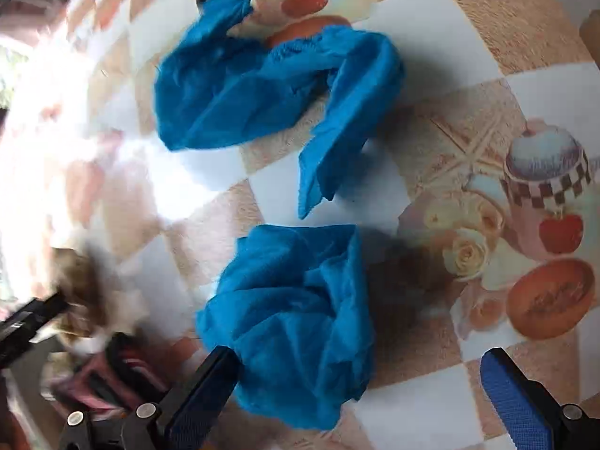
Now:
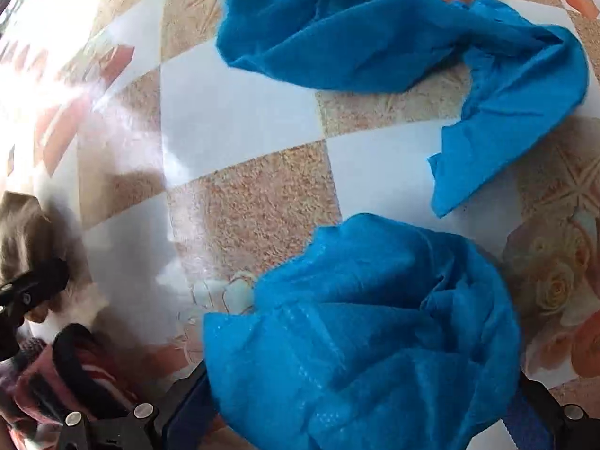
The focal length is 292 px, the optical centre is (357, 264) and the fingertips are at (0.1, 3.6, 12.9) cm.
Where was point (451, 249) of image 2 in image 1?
[332, 237]
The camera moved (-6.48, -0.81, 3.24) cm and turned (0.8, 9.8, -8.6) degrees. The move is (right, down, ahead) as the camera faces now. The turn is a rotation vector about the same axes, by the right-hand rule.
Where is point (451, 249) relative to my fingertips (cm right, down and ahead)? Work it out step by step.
Match in image 1: (332, 237)
Lens distortion: small
With the camera's turn undone = (332, 237) rotated by (-0.8, -9.8, 8.6) degrees = (285, 233)
Parallax in x = 285 − 451 = -166 px
Pixels from centre = 285 − 357 = -72 px
Depth = (focal length × move right − pixels from centre × move ahead) ÷ parallax = (292 × (-6.48) − (-72) × 3.24) ÷ (-166) = (-1892.16 − (-233.28)) ÷ (-166) = -1658.88 ÷ (-166) = 10.0 cm
Right of the camera = (x − centre x) × depth ÷ focal length = (451 − 357) × 10.0 ÷ 292 = 3.2 cm
Down from the camera = (y − centre y) × depth ÷ focal length = (249 − 264) × 10.0 ÷ 292 = -0.5 cm
From the fingertips = (right, down, depth) − fingertips = (3.2, -0.5, 10.0) − (0.1, 3.6, 12.9) = (3.1, -4.1, -2.9) cm
Would closing now pinch that exact spot? no
